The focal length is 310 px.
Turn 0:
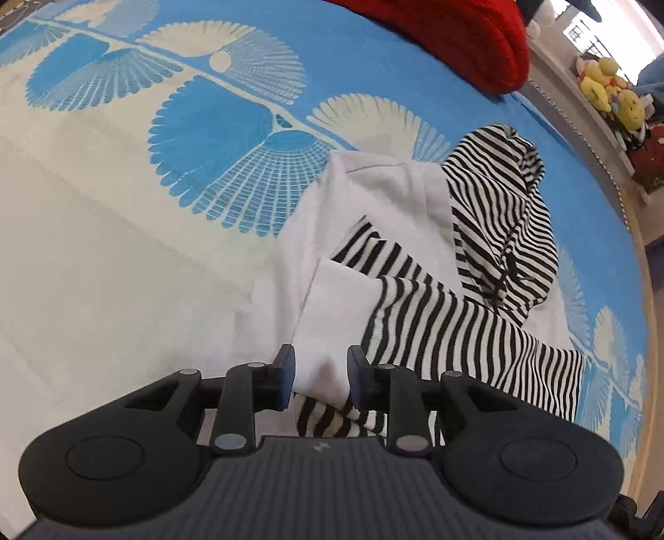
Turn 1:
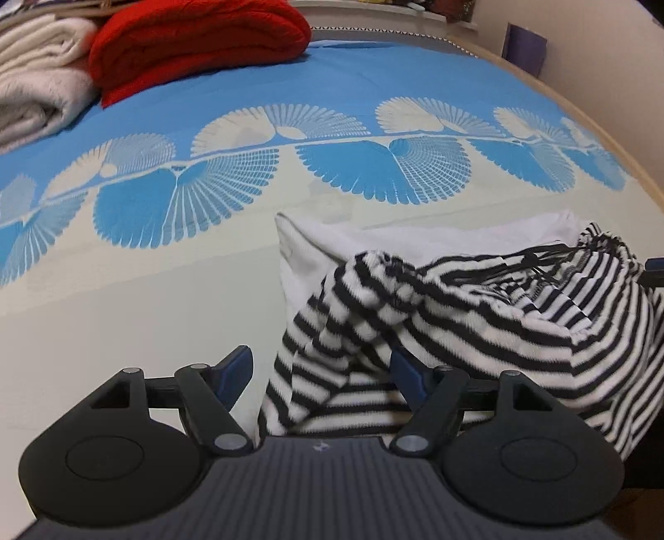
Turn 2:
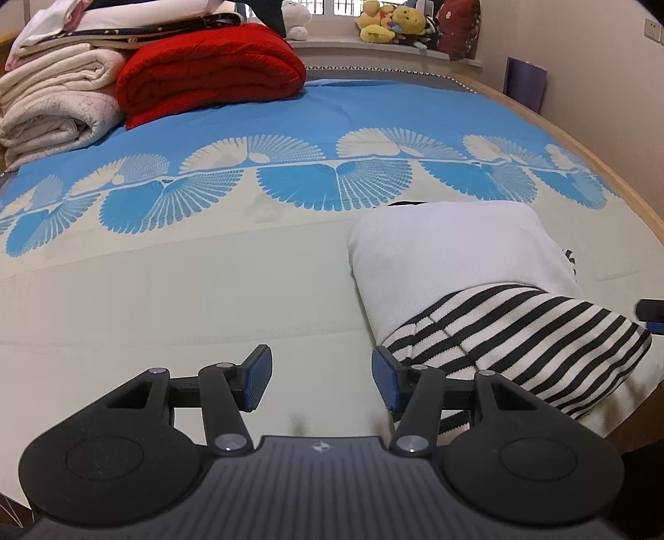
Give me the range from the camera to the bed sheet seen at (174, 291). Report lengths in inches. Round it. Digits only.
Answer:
13
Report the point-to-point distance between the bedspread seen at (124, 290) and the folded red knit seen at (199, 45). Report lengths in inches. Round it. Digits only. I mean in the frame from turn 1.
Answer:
25
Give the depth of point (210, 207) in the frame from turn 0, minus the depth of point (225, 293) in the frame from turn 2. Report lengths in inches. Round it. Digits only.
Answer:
-3
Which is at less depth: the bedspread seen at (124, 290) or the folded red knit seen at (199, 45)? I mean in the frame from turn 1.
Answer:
bedspread
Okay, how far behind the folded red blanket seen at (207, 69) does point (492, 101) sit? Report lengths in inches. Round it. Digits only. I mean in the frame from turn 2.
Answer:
11
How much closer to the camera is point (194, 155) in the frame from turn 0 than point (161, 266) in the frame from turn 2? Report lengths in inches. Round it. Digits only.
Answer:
3
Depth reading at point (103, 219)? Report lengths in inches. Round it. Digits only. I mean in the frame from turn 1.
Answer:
13
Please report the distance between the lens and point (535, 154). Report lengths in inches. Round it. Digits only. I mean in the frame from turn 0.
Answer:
16
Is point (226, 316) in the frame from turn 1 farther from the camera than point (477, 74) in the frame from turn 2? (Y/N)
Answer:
N
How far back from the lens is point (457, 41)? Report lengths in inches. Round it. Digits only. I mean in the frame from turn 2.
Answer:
42
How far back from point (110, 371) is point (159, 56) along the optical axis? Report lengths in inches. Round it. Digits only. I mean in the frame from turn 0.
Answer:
4
